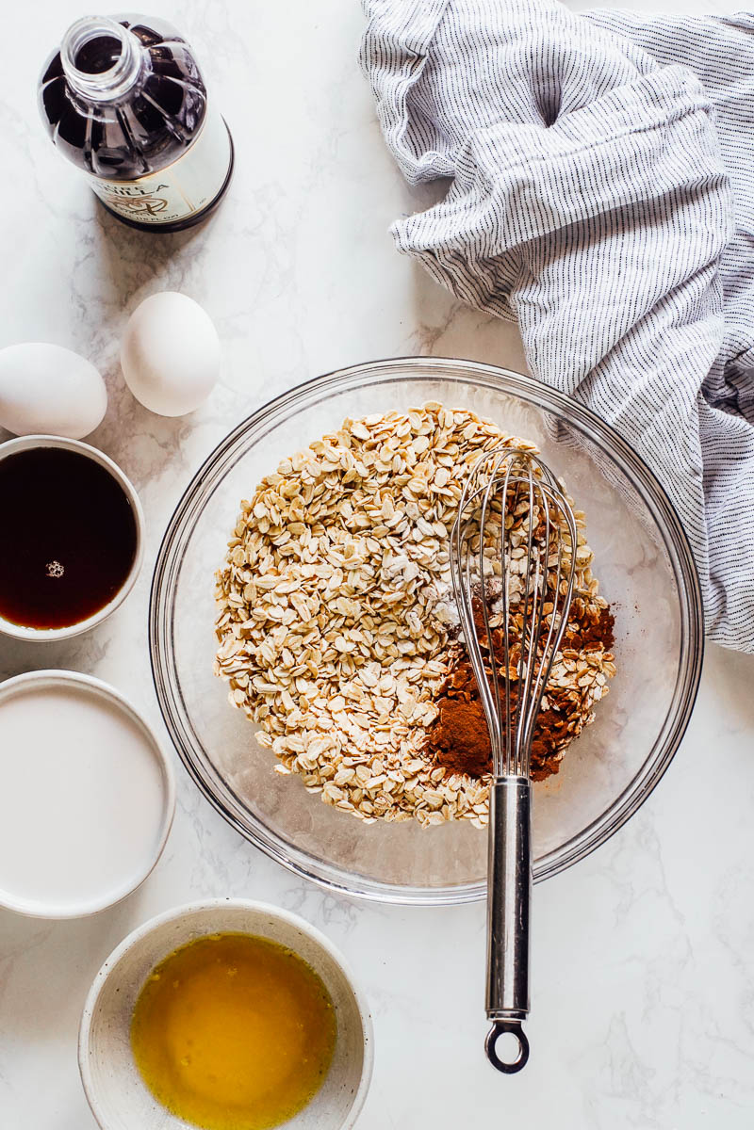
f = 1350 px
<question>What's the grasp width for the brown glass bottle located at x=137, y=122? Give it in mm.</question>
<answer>63 millimetres</answer>
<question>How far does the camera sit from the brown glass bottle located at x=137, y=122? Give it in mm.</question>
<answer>543 millimetres</answer>
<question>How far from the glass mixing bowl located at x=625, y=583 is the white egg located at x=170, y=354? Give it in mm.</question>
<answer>228 millimetres</answer>
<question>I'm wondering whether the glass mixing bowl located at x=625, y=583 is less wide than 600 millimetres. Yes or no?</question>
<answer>Yes</answer>
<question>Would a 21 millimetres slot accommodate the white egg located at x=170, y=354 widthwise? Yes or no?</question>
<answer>No</answer>
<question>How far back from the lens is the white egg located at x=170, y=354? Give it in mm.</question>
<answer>587 millimetres</answer>
